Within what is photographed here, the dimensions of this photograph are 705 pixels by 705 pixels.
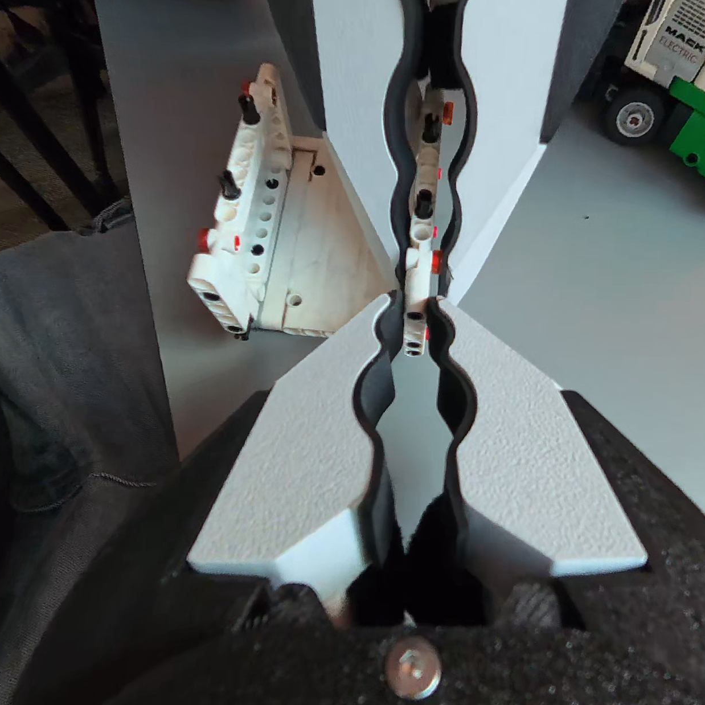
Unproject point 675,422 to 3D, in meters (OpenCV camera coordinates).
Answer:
(0.125, 0.027, 0.159)

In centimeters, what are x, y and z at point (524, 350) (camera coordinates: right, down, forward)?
(7.2, 0.0, 17.8)

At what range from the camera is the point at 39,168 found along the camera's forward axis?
1.281 m

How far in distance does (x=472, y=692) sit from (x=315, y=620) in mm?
21

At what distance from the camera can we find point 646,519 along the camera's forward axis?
6.3cm

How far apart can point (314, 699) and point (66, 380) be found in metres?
0.372

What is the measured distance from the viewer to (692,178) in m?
0.214

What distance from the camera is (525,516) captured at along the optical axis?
67 millimetres

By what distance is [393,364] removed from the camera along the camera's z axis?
180mm

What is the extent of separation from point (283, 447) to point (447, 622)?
3.62 inches

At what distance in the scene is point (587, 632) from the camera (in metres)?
0.049

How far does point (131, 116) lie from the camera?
254mm

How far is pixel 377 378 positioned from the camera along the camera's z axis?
102 millimetres

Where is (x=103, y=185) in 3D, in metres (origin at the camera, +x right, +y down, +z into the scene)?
(-0.567, -0.392, 1.192)

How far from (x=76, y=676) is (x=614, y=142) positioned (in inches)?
11.26

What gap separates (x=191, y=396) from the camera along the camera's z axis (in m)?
0.180
